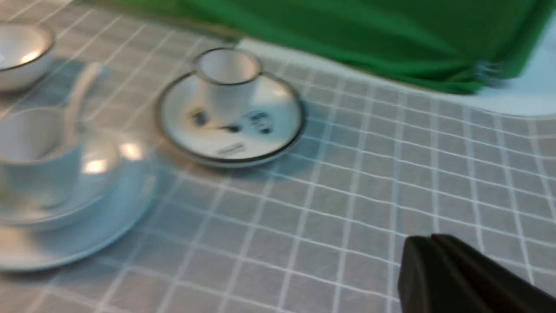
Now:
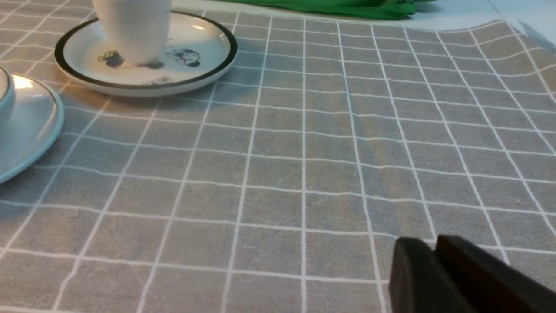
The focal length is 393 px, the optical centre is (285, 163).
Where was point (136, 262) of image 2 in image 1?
out of view
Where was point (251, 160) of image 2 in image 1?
[299, 244]
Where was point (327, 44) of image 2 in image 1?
[388, 119]
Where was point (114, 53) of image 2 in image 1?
[201, 110]
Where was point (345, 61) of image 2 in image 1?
[401, 142]
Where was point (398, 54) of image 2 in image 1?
[453, 139]
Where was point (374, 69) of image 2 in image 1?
[426, 154]
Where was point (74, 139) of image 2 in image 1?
[160, 202]
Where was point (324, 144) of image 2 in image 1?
[364, 237]
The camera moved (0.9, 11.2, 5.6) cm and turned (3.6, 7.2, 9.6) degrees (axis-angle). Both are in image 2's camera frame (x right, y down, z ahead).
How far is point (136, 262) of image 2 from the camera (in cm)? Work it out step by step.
Match in image 1: out of view, so can't triangulate
Depth by eye ≈ 25.9 cm
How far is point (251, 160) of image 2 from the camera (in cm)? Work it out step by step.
Match in image 1: (299, 244)
Lens distortion: small
Corrected for the turn = (299, 244) rotated by (-3.6, -7.2, -9.6) degrees = (265, 271)
Shift in y = 271 - 160 = 111 px
Pixels from centre = 271 - 163 = 108 px
Depth = (focal length · move down - pixels from centre · move ahead) / shift = (393 · 11.2 - 108 · 5.6) / 111 = (4401.6 - 604.8) / 111 = 3796.8 / 111 = 34.2 cm
